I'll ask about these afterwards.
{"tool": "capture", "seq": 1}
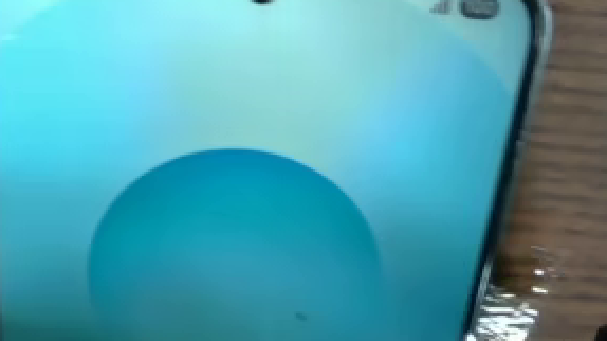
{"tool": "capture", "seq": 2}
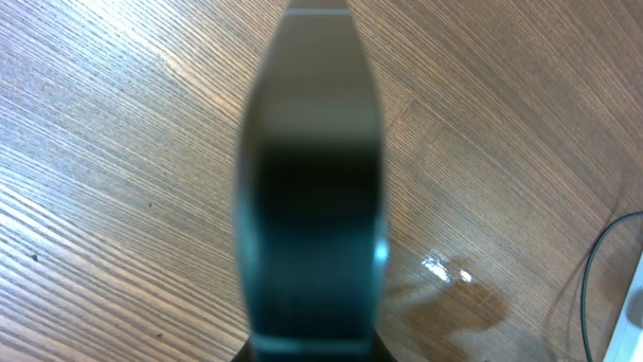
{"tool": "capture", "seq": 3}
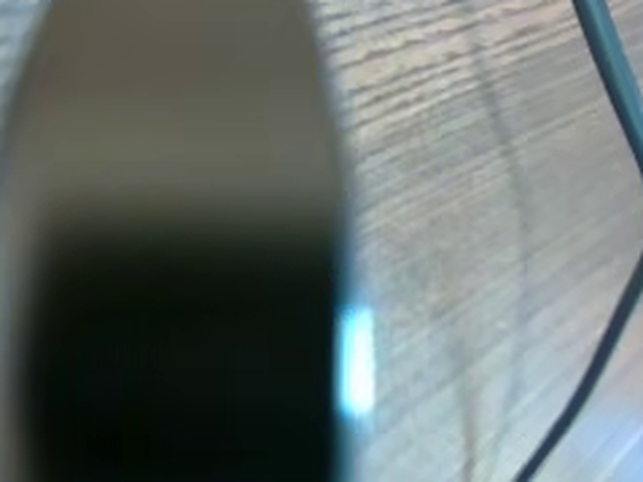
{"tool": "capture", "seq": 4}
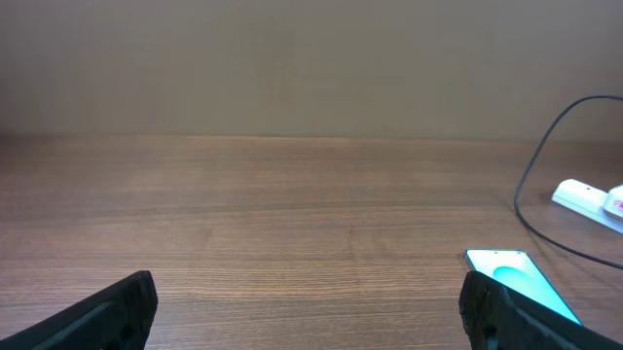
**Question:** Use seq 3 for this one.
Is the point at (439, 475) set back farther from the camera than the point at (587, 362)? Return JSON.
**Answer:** {"estimate": false}

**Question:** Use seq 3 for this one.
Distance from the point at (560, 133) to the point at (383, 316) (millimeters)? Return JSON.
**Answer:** {"estimate_mm": 81}

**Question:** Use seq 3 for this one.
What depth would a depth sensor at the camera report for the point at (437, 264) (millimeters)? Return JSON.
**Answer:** {"estimate_mm": 206}

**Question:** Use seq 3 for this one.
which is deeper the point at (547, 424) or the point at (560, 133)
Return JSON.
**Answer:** {"estimate": "point at (547, 424)"}

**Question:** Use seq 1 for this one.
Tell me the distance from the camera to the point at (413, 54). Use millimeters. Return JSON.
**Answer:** {"estimate_mm": 85}

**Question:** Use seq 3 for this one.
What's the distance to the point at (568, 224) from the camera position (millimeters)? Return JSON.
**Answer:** {"estimate_mm": 269}

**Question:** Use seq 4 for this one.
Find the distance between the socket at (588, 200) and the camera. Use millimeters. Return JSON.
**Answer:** {"estimate_mm": 430}

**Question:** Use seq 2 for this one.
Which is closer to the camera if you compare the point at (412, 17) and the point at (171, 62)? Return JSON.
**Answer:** {"estimate": "point at (171, 62)"}

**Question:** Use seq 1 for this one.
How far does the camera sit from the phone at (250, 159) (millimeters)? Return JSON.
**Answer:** {"estimate_mm": 90}

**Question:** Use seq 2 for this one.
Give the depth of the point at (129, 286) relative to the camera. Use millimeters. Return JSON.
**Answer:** {"estimate_mm": 252}

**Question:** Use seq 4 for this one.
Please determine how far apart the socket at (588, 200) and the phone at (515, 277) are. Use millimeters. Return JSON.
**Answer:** {"estimate_mm": 216}

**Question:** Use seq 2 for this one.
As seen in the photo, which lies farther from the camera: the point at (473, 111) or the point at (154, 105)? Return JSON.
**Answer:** {"estimate": "point at (473, 111)"}

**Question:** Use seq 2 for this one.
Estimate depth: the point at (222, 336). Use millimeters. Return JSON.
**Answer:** {"estimate_mm": 278}

